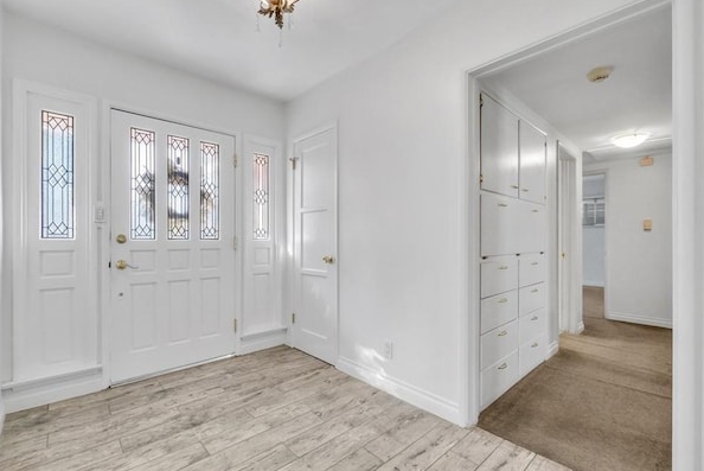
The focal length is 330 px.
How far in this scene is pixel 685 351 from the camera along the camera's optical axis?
1249 mm

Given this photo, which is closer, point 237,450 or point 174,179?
point 237,450

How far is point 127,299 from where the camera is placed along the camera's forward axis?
2682 millimetres

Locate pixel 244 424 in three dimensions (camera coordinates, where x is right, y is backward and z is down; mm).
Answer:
(-682, -2089, 1197)

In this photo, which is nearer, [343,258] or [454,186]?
[454,186]

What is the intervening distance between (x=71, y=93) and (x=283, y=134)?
1807mm

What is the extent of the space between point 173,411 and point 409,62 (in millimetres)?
2959

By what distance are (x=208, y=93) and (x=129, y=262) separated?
170 cm

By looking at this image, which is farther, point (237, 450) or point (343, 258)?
point (343, 258)

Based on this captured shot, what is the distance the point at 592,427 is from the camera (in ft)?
6.88

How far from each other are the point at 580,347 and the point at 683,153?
3270 mm

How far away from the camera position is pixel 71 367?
7.94ft

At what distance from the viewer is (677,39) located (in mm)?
1294

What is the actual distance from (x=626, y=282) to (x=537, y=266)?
9.60 ft

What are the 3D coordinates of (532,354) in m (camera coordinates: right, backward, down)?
(1.63, -3.01, 1.07)

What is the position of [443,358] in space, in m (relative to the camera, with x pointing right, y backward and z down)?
(0.61, -2.19, 0.82)

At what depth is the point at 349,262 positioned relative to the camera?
2917mm

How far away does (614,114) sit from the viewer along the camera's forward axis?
3284 mm

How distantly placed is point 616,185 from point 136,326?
6348 mm

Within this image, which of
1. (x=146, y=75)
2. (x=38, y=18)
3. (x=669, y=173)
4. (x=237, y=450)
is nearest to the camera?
(x=237, y=450)

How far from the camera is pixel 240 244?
3320mm

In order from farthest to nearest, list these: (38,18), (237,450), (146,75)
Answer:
(146,75), (38,18), (237,450)

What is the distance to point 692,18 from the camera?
118 cm
